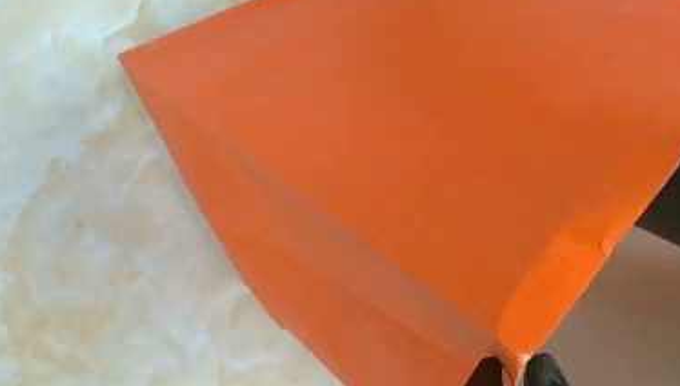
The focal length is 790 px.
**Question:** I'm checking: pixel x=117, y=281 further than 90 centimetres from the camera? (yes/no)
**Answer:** no

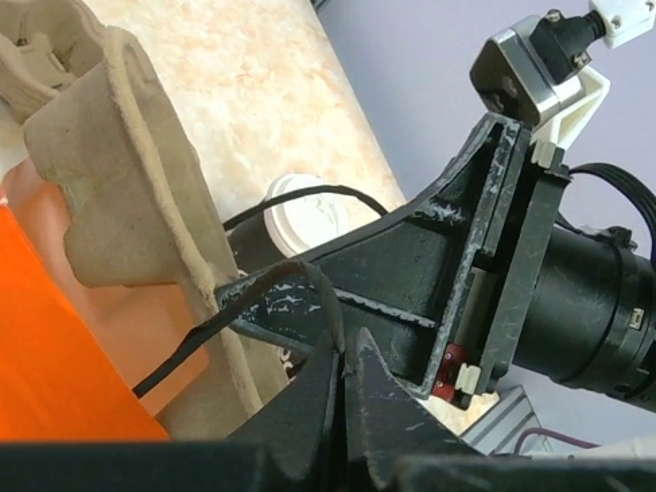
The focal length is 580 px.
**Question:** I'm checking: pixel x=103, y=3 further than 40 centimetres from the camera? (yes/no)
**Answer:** yes

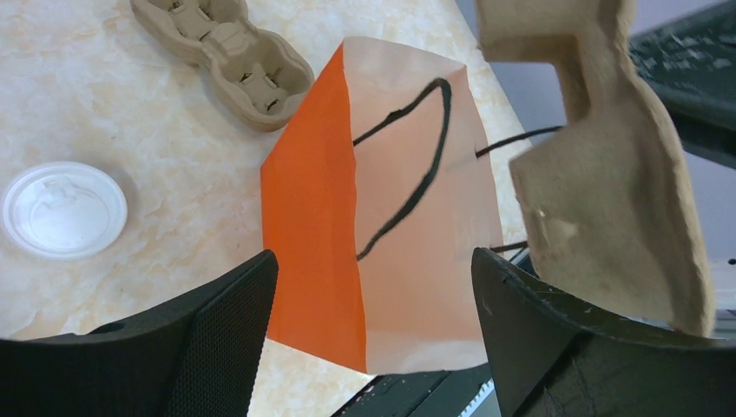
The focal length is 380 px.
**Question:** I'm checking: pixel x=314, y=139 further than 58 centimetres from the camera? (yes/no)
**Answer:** no

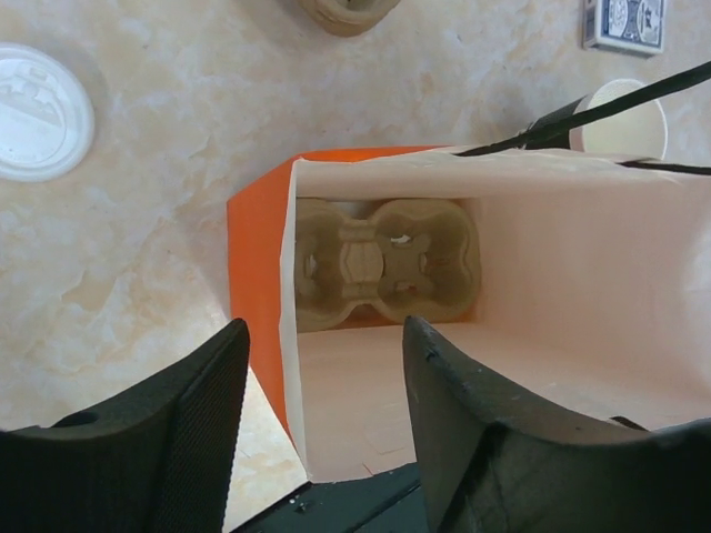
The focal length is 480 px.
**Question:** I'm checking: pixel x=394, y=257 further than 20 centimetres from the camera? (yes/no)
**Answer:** yes

